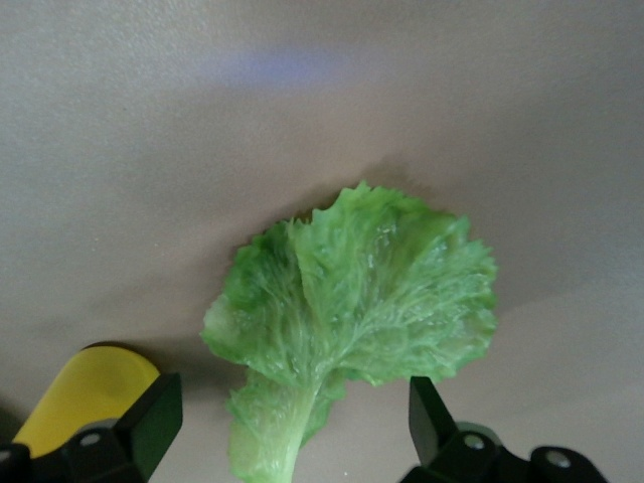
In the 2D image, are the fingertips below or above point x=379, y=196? In the 2D image, the fingertips are below point x=379, y=196.
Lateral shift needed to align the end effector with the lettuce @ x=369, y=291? Something like 2.8 centimetres right.
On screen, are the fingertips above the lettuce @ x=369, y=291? No.
